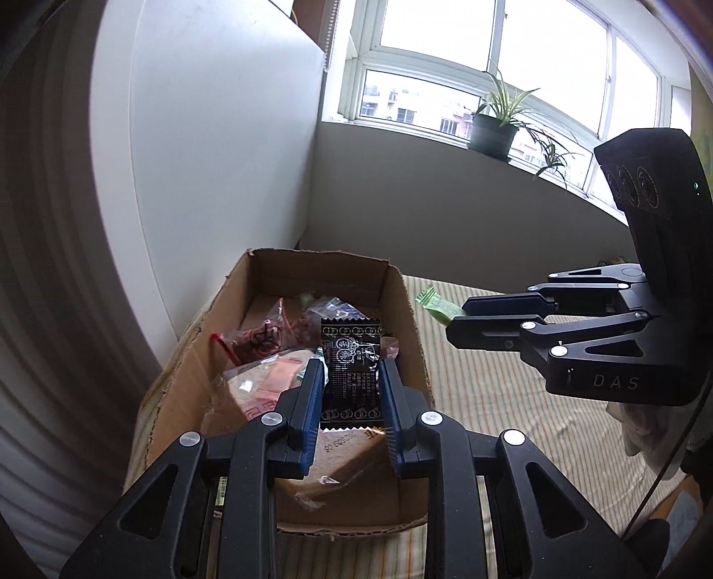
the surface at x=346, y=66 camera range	99.9 cm
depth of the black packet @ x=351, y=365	11.7 cm
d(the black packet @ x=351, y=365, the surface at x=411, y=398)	3.5 cm
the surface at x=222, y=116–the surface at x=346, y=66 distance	122.7 cm
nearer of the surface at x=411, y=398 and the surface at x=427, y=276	The surface at x=411, y=398
